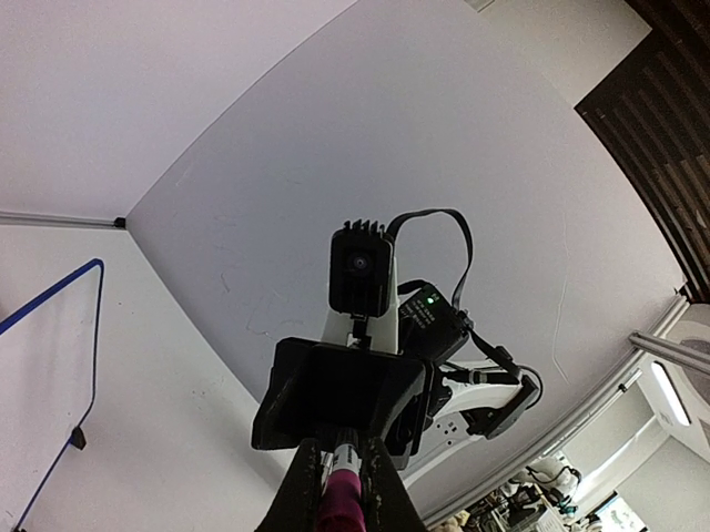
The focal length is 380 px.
Operator: What distance separates the surface at (559, 200) from the camera?
Robot: 71 centimetres
Operator: What distance separates the cap at (338, 501) from the camera?
Robot: 7 centimetres
Operator: What distance separates the surface at (231, 457) from the camera?
Robot: 57 centimetres
Operator: What distance separates the surface at (621, 146) from the camera?
Robot: 185 centimetres
Operator: What distance separates the surface at (287, 399) from the camera?
Robot: 18 centimetres
Operator: What distance separates the surface at (158, 369) from the camera?
Robot: 58 centimetres
